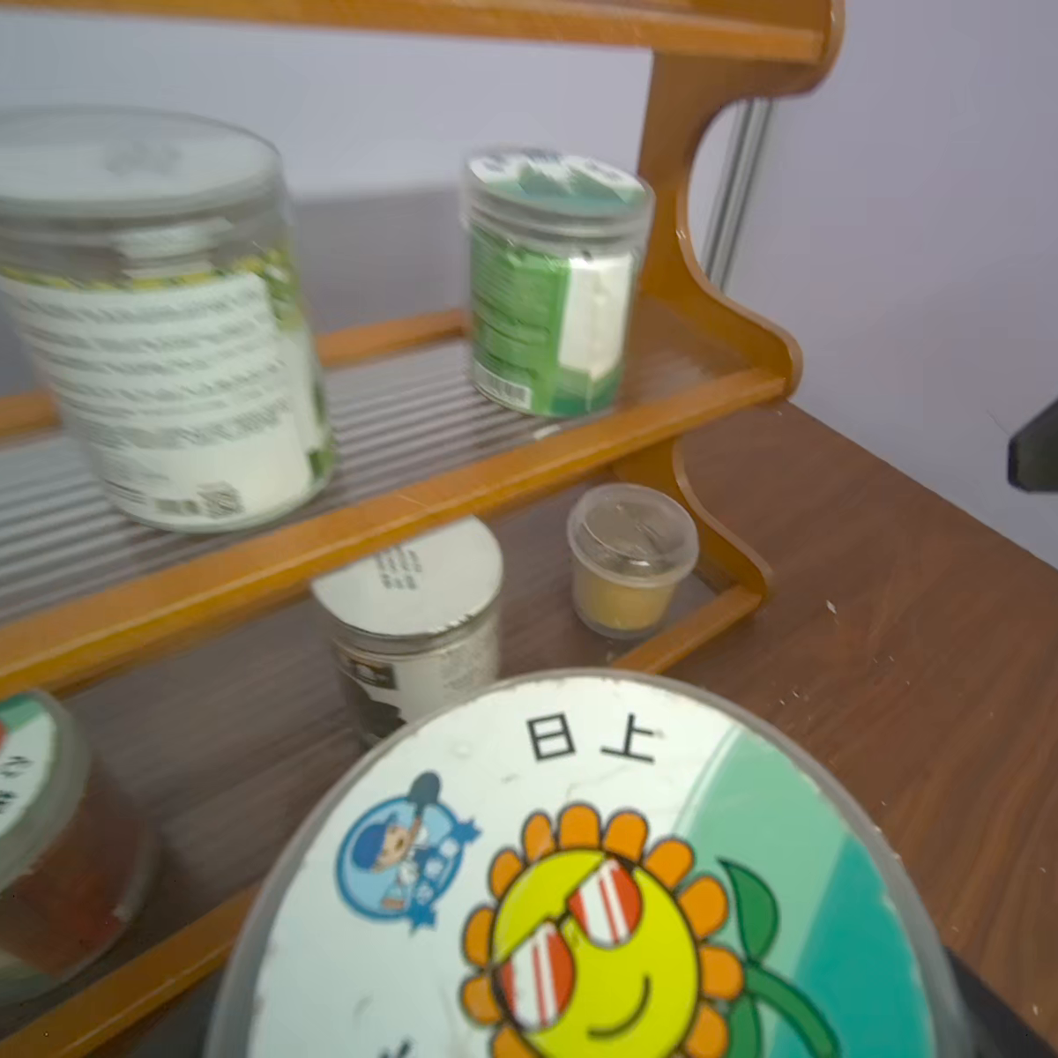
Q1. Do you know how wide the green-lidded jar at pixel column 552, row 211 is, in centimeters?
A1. 7.3 cm

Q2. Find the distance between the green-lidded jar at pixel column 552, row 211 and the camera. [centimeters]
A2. 23.3 cm

